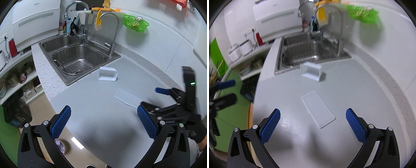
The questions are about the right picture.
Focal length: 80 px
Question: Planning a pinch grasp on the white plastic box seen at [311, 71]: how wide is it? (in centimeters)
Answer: 6.0 cm

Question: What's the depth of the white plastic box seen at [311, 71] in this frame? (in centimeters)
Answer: 28.4 cm

